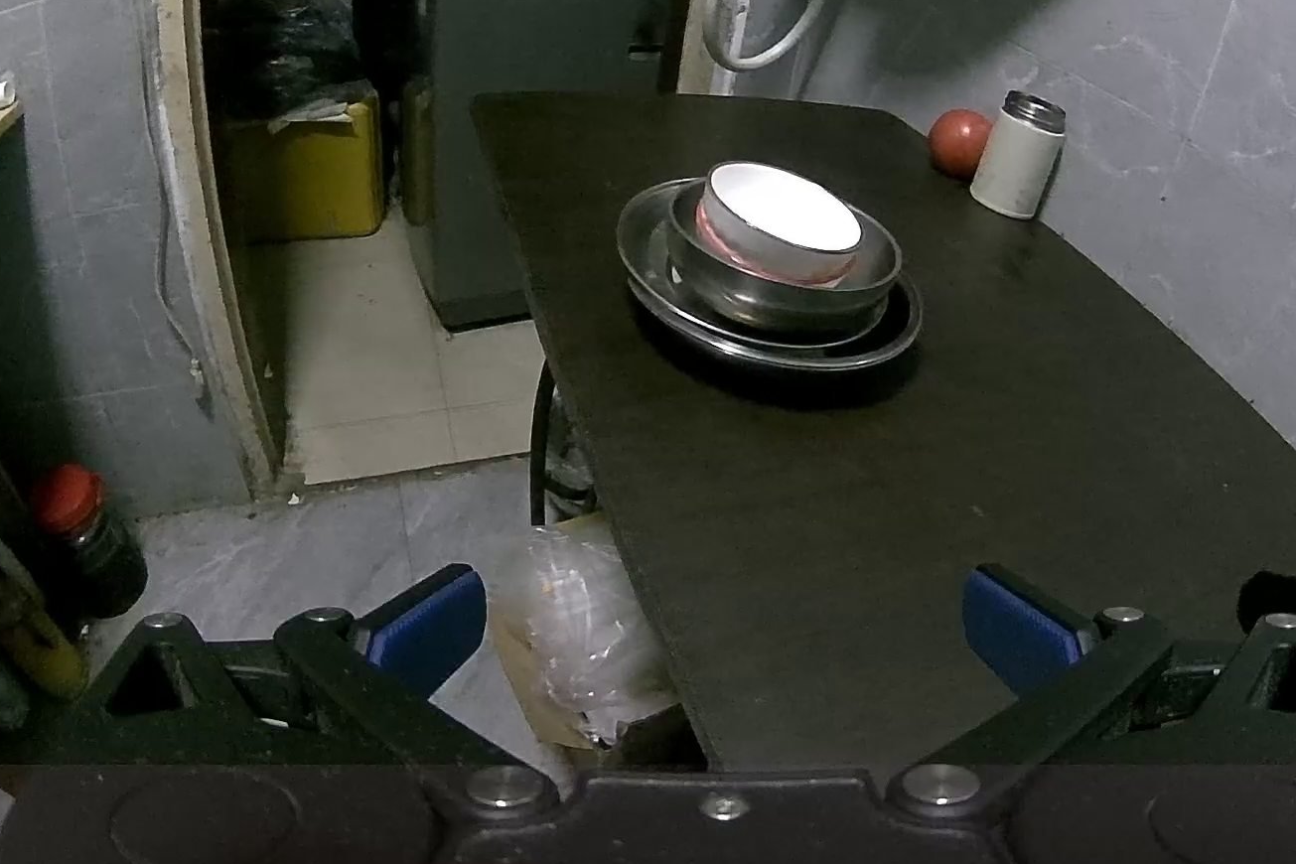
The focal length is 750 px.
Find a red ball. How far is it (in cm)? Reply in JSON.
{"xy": [955, 140], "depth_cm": 65.4}
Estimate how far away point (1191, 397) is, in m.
0.459
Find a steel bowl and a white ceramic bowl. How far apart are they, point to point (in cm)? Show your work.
Steel bowl: pixel (757, 302), depth ~ 35.4 cm
White ceramic bowl: pixel (779, 225), depth ~ 35.7 cm
Gap in the image plane ~ 4.0 cm
Depth gap = 35.7 - 35.4 = 0.3 cm
Total distance = sqrt(gap in the image plane**2 + depth gap**2) = sqrt(4.0**2 + 0.3**2) = 4.0 cm
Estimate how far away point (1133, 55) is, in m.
0.517
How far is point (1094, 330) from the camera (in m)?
0.500
